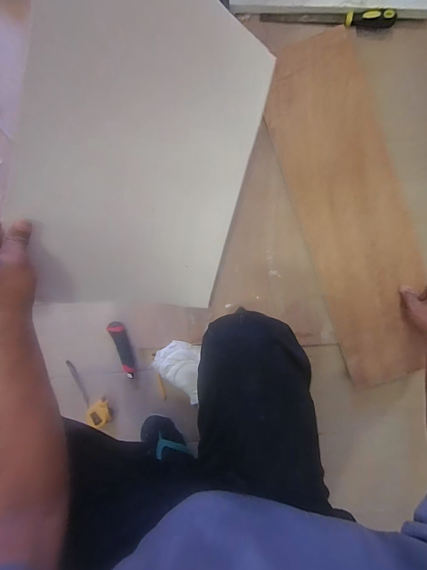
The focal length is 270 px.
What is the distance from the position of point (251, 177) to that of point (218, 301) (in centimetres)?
31.3

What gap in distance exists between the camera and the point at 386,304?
635mm

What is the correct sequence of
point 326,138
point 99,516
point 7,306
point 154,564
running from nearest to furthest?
point 154,564, point 7,306, point 99,516, point 326,138

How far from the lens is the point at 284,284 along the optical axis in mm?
676

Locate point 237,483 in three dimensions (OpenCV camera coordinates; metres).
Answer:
(0.029, 0.246, 0.338)

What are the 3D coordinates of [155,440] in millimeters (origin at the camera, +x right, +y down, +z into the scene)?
(-144, 386, 679)

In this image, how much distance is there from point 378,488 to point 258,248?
625mm

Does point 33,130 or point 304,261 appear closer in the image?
point 33,130

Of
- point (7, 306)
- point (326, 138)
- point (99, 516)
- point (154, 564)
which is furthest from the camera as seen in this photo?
point (326, 138)

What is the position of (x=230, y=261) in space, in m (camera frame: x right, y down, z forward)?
(0.042, -0.057, 0.677)

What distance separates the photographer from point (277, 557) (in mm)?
235

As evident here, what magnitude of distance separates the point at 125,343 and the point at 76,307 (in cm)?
15.5

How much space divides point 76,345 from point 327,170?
765 mm

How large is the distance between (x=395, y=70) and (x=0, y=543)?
1065 mm

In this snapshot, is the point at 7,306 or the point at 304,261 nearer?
the point at 7,306

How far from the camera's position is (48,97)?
0.325 m

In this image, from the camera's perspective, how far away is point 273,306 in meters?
0.681

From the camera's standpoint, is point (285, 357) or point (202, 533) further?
point (285, 357)

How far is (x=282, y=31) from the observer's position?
0.656 meters

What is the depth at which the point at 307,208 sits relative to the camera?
0.652 meters

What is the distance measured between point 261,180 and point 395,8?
492mm

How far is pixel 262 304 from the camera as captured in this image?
68.3cm

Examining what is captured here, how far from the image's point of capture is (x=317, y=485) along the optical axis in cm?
39.6
